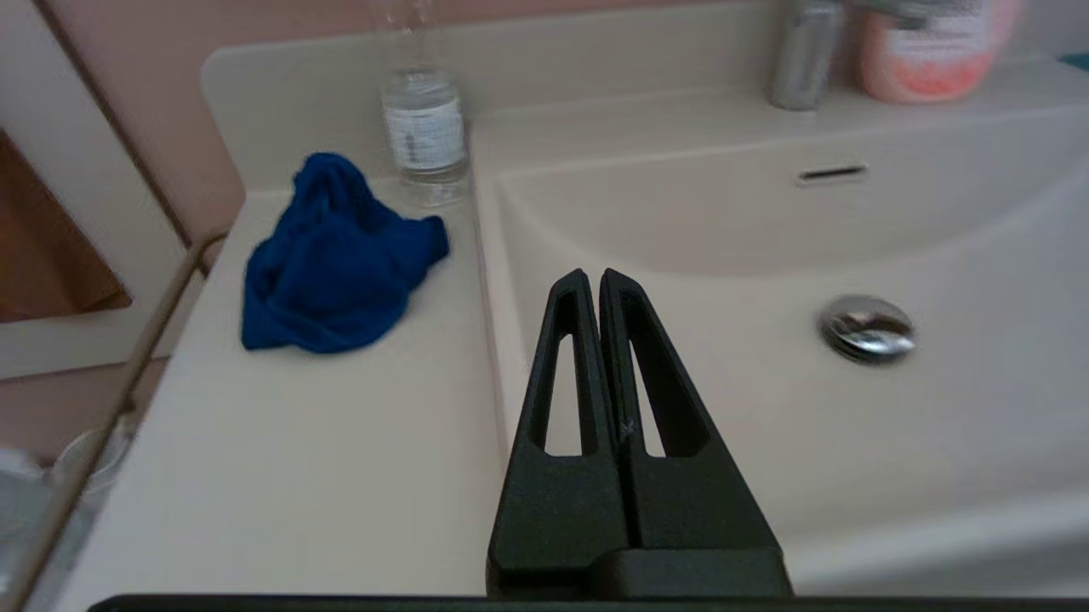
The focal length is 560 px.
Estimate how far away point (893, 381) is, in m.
0.425
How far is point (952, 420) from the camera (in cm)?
39.4
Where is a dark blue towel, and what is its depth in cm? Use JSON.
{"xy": [342, 262], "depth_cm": 36.6}
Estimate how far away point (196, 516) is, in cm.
29.2
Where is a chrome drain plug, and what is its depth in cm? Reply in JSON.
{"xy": [868, 330], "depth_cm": 44.6}
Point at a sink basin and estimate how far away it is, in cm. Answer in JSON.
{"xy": [913, 461], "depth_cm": 37.0}
